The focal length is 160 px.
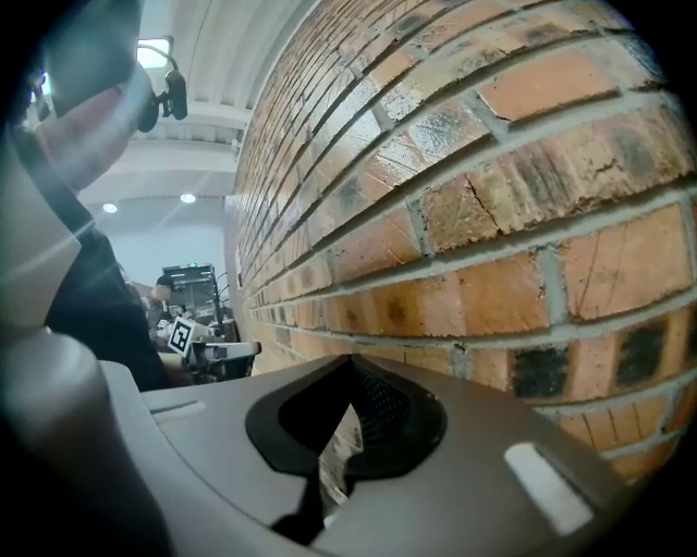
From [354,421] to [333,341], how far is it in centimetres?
14.4

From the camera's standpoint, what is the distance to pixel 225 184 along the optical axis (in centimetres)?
134.8

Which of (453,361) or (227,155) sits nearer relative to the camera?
(453,361)

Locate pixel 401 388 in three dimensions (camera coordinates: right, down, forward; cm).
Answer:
(2.3, 5.2, 6.4)

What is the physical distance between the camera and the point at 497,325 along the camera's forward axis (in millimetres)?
83

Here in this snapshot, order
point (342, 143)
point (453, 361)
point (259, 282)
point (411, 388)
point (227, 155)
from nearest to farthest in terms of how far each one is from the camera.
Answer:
point (411, 388) → point (453, 361) → point (342, 143) → point (259, 282) → point (227, 155)

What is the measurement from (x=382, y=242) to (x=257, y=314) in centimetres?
72.3

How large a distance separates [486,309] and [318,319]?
21.8cm

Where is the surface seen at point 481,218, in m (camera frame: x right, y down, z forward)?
(0.084, -0.036, 0.085)

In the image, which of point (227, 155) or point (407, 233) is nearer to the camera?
point (407, 233)

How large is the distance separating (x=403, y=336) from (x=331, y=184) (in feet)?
0.630

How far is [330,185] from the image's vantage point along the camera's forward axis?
19.3cm

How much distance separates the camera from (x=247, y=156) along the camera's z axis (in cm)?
72.1

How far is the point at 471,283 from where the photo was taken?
0.095 m

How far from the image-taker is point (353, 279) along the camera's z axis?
0.180m

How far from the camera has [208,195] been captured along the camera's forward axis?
1.385 metres

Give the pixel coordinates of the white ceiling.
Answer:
[206,65]

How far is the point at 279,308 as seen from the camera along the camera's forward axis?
0.404 m
